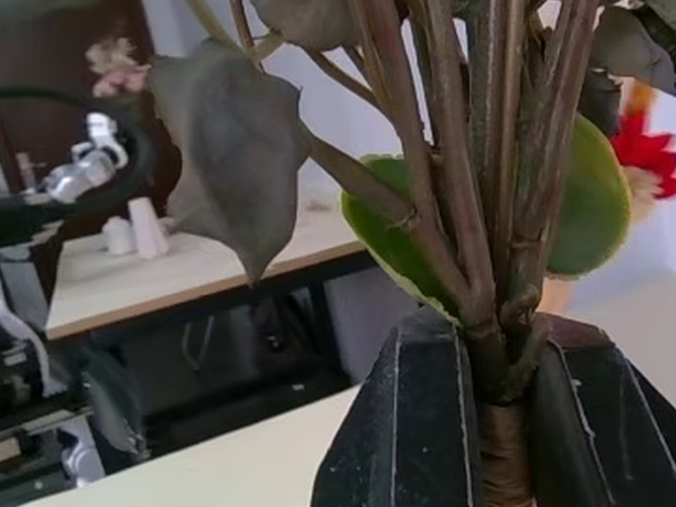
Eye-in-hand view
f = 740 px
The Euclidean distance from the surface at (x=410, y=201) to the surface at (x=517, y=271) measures 15 mm.
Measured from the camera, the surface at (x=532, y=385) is 83 mm away.
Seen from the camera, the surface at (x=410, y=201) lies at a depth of 86 mm.
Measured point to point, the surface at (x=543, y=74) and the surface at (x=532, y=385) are 36 mm apart.
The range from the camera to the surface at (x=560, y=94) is 83 mm.
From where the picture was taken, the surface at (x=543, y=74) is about 84 mm away.
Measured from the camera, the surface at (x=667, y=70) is 98 mm away.
